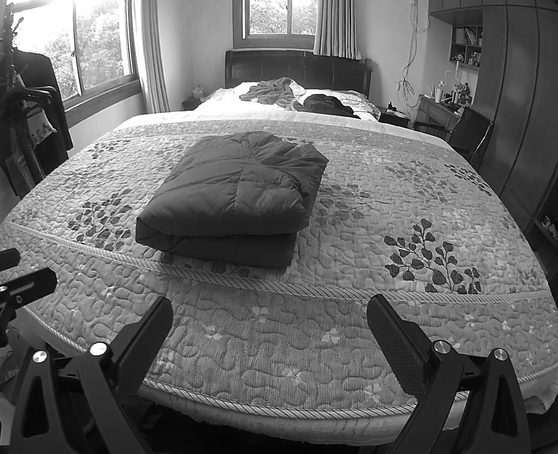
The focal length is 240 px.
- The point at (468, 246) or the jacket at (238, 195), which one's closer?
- the jacket at (238, 195)
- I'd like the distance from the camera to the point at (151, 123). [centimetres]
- about 83.2 centimeters
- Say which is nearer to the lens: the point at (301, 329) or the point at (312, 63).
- the point at (301, 329)
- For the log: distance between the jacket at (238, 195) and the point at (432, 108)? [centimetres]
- about 296.4 centimeters
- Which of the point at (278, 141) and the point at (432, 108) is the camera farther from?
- the point at (432, 108)
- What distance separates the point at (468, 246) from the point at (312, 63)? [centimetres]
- about 287.3 centimeters
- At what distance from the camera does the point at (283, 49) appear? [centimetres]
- about 241.5 centimeters
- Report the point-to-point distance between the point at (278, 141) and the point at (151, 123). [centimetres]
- about 70.9 centimeters
